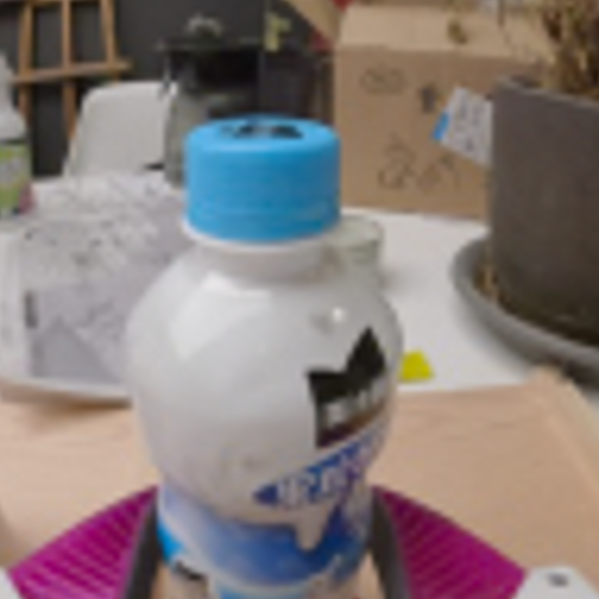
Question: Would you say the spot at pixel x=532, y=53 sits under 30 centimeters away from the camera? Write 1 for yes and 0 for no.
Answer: 0

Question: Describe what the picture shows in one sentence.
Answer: A white plastic bottle with a blue cap stands in the foreground, with a dark plant pot, a cardboard box and a white chair behind it.

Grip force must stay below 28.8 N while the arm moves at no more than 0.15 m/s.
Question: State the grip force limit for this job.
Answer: Below 28.8 N

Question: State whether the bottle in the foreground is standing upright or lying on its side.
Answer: Standing upright

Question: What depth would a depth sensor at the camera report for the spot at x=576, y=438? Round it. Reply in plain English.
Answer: I'd estimate 31 centimeters.

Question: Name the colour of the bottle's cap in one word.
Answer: Blue

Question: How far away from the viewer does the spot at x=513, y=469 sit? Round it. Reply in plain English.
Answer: 30 centimeters, roughly.

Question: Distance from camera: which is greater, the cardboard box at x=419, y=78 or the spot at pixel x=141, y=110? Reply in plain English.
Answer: My answer is the spot at pixel x=141, y=110.

